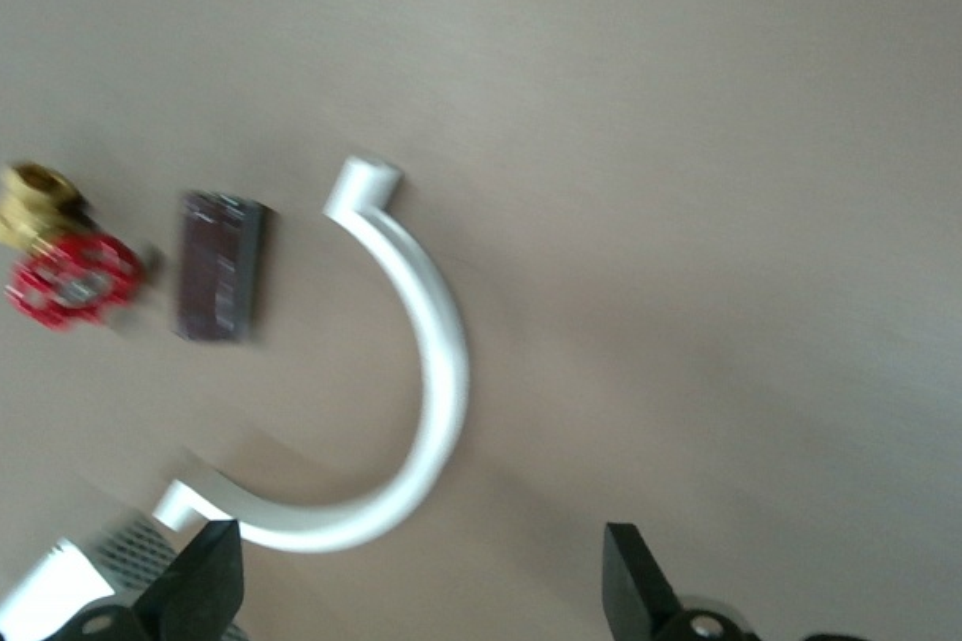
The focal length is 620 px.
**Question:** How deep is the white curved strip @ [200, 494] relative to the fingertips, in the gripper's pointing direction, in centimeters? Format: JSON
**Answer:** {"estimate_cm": 11.8}

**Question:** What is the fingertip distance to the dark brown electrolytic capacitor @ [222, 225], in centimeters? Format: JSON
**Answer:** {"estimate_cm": 16.3}

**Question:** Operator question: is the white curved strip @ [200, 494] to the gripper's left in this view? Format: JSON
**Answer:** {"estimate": true}

